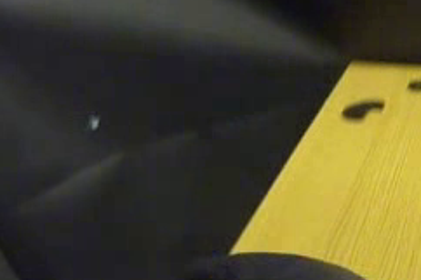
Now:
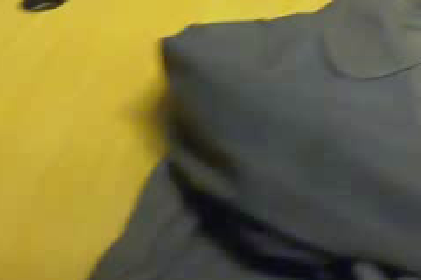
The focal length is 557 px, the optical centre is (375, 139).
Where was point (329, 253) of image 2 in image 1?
out of view
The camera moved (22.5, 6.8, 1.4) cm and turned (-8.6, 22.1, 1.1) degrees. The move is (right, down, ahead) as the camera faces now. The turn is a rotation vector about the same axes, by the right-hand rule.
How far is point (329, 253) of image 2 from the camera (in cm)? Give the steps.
Match in image 1: out of view, so can't triangulate
Estimated depth ≈ 25.3 cm
